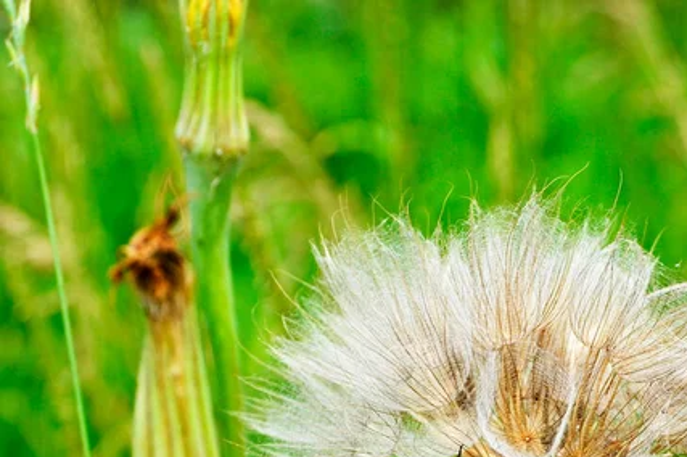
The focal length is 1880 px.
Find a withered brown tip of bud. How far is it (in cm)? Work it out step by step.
Pixel: (156, 267)
Opposite edges: (152, 224), (163, 319)
Apparent span = √((163 − 152)² + (319 − 224)²) = 96 px
Physical span ≈ 1.3 cm
Depth = focal length × physical span ÷ apparent span = 1880 × 1.3 ÷ 96 = 25.5 cm
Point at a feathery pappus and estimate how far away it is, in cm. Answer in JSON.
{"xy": [489, 424], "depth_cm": 29.6}
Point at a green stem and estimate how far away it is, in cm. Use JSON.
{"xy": [218, 288], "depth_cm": 30.7}
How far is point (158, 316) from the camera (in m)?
0.247
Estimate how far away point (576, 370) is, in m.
0.295
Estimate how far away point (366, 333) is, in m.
0.305
